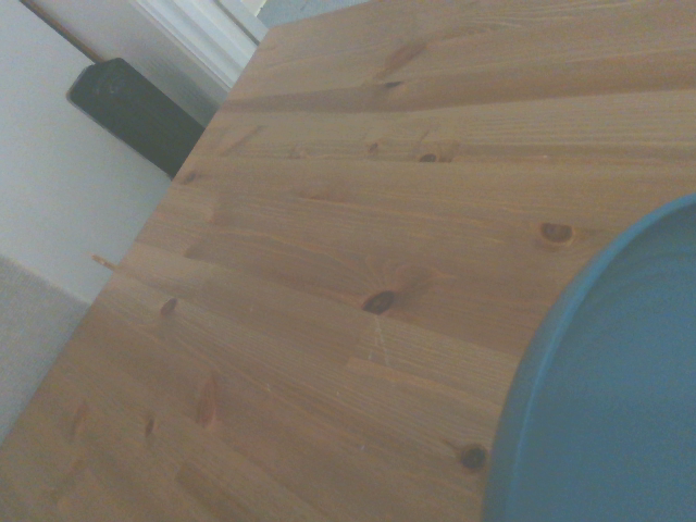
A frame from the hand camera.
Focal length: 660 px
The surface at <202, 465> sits 0.54m from the camera.
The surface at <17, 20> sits 2.52m from the camera.
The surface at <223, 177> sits 0.81m from the camera.
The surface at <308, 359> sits 0.52m from the camera.
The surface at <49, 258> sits 2.53m from the camera.
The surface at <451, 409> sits 0.41m from the camera.
